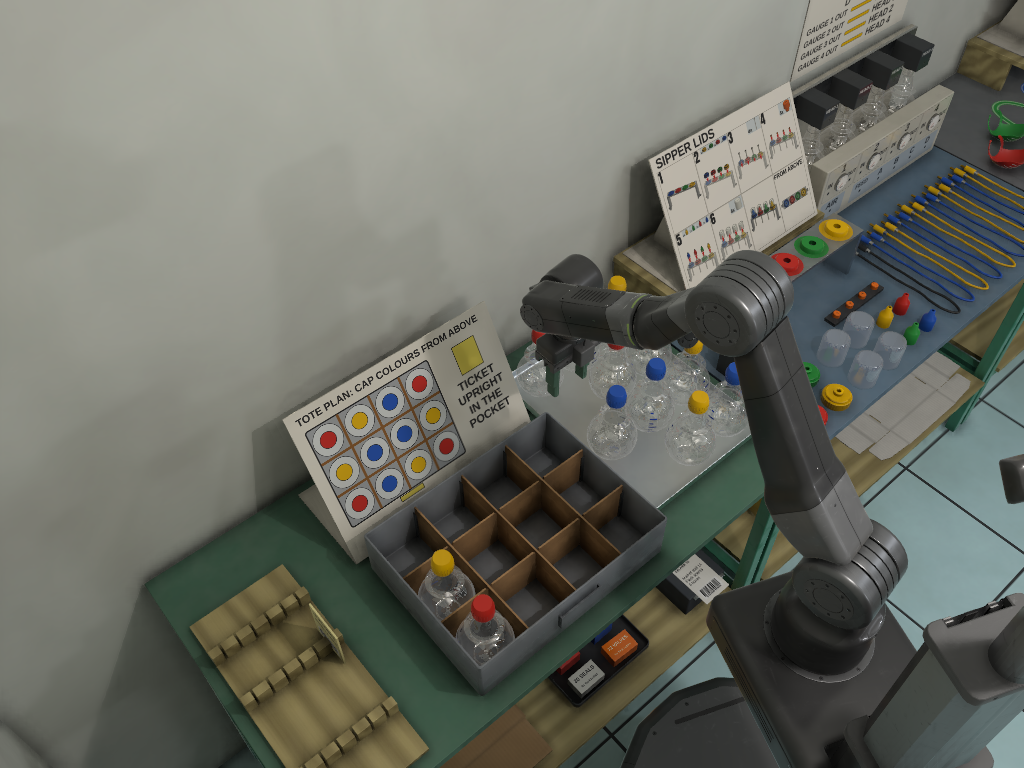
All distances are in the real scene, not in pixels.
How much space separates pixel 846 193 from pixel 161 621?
5.768 feet

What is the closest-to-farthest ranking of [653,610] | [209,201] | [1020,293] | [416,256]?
[209,201] < [416,256] < [653,610] < [1020,293]

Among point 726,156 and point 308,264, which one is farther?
point 726,156

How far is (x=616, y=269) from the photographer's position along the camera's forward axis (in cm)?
203.2

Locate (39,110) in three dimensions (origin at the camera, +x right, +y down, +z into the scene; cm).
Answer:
(-52.3, -30.3, 103.6)

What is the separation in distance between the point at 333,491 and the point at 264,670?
30.5 centimetres

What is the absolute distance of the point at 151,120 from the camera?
3.710 feet

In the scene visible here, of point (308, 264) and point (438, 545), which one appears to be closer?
point (308, 264)

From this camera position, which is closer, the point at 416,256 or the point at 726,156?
the point at 416,256

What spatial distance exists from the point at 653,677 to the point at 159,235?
4.686 feet

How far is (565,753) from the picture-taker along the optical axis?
6.467ft

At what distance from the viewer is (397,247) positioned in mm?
1552

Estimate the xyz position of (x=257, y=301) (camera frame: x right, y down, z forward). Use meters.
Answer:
(-0.385, -0.125, 1.416)

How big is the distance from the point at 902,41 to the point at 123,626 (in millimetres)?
2123

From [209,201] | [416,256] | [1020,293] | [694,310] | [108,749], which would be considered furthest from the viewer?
[1020,293]

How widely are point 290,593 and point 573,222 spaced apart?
878 mm

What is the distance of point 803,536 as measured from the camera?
124.1 cm

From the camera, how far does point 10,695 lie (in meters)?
1.568

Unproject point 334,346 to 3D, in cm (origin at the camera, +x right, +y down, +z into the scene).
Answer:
(-30.2, -6.4, 159.3)

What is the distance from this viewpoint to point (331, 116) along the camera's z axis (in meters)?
1.305

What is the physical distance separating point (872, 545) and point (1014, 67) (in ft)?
6.707

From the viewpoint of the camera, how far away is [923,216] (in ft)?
7.354

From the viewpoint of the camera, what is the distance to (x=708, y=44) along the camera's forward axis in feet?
5.898
